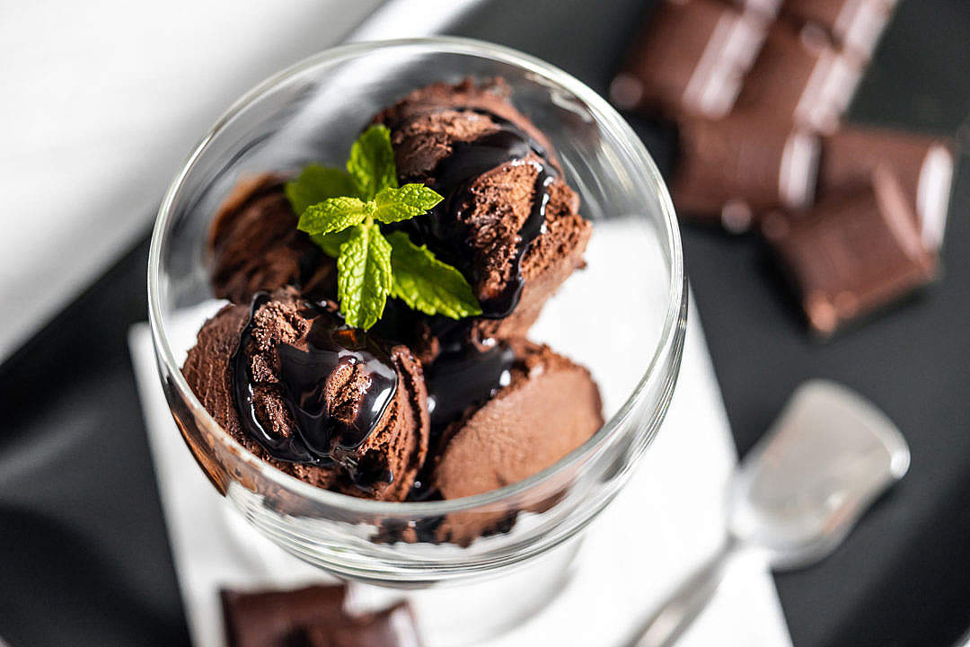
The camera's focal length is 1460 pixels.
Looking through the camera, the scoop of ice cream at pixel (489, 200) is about 25.7 centimeters away.
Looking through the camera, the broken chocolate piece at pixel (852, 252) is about 37.2 centimeters away.
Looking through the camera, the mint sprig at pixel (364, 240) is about 25.8 centimeters away.
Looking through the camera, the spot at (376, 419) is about 24.6 centimeters away.
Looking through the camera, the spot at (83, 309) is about 34.2 centimeters away.
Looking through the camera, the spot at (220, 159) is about 28.5 centimeters away.
